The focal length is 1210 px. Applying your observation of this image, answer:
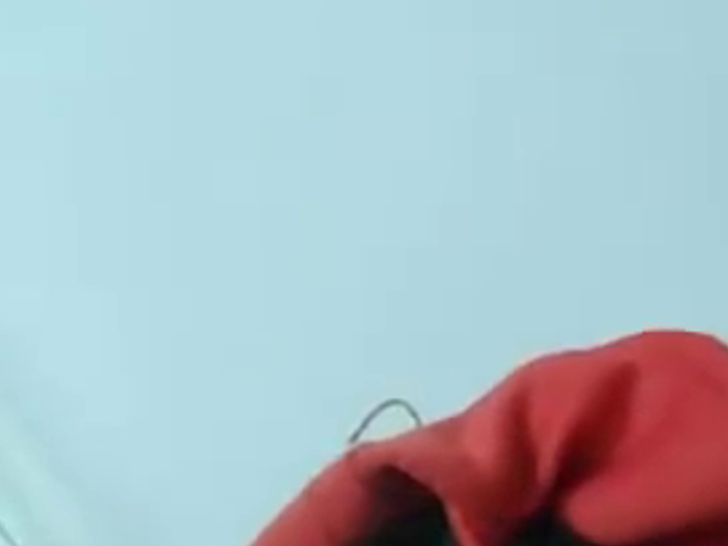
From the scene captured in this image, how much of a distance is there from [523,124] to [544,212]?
0.041m

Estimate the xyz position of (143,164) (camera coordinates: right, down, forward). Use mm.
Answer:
(-99, -49, 575)

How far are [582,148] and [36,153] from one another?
0.248 metres

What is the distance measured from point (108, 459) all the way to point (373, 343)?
13.8 centimetres

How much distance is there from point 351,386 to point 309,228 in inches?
3.00

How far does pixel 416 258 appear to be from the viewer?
1.838 feet

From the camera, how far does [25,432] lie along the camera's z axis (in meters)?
0.598

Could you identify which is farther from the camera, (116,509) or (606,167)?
(116,509)

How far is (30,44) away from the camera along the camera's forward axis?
1.895ft

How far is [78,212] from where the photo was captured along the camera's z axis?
0.582 m

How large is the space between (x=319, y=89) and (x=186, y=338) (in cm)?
13.1

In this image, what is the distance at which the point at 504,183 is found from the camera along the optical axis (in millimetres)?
549

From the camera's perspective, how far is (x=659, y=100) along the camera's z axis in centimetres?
53.3

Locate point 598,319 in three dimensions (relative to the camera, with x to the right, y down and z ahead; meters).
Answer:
(0.108, 0.021, 0.551)

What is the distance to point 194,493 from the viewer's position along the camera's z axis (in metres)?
0.590

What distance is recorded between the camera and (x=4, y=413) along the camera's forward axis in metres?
0.599

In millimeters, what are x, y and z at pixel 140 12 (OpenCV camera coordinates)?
(-97, -116, 568)

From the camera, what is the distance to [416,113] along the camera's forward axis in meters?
0.552

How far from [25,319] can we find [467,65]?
0.236 metres
